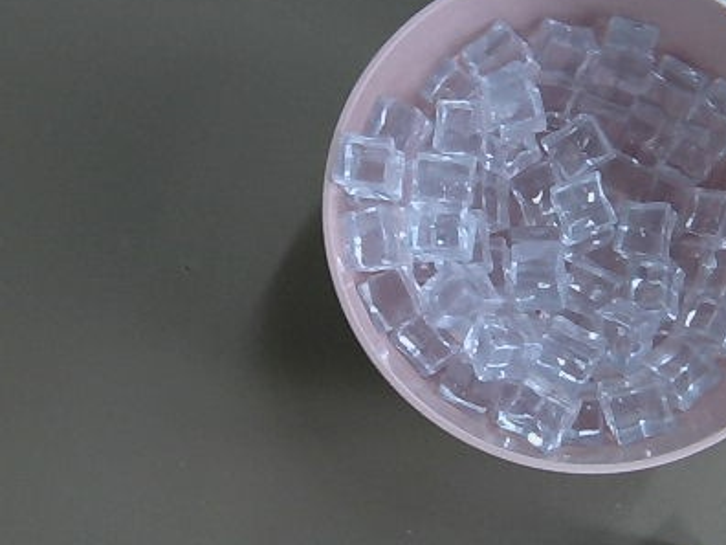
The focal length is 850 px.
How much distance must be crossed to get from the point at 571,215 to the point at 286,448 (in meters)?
0.173

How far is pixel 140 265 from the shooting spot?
42.9cm

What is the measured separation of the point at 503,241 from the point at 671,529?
162 mm

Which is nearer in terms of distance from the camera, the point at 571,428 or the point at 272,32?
the point at 571,428

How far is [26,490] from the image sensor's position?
414 mm

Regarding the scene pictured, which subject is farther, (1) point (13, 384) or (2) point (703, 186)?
(1) point (13, 384)

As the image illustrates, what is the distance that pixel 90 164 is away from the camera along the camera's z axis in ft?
1.443

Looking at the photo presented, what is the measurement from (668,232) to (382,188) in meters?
0.130

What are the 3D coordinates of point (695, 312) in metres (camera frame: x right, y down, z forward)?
(0.141, 0.017, 0.351)

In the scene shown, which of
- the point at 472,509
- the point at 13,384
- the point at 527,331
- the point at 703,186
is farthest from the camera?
the point at 13,384

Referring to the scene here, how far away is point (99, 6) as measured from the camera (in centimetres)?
45.4

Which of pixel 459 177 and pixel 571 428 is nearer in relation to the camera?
pixel 571 428

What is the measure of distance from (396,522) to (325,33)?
246mm

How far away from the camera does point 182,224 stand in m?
0.431

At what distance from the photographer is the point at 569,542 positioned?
0.388 metres

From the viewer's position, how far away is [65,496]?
1.351 feet

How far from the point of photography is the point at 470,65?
1.184ft

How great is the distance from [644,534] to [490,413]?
0.122 m

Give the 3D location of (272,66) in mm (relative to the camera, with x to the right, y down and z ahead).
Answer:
(-45, -104, 441)

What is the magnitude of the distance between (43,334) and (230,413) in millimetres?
100

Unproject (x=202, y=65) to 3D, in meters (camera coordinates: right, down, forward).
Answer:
(-0.081, -0.105, 0.444)

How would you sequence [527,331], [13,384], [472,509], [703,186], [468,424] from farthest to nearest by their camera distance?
[13,384] → [472,509] → [703,186] → [527,331] → [468,424]

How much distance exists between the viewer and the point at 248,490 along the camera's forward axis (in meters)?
0.405
